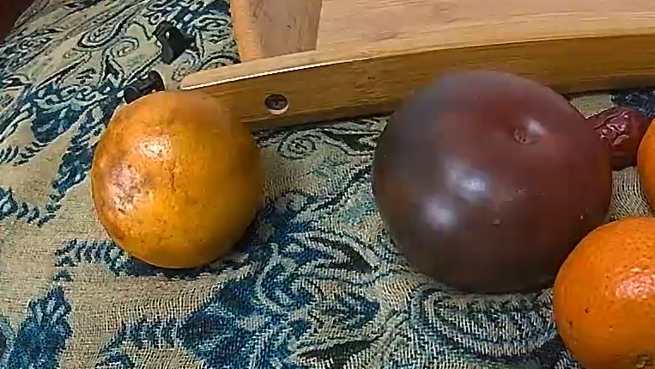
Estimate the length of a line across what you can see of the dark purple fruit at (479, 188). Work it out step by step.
Physical size ≈ 6.1 cm
Edge pixels: (414, 266), (559, 95)
Size in the image = √((559 - 414)² + (266 - 95)²) = 224 px
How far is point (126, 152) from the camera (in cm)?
16.3
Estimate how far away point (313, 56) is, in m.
0.208
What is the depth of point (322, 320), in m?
0.172
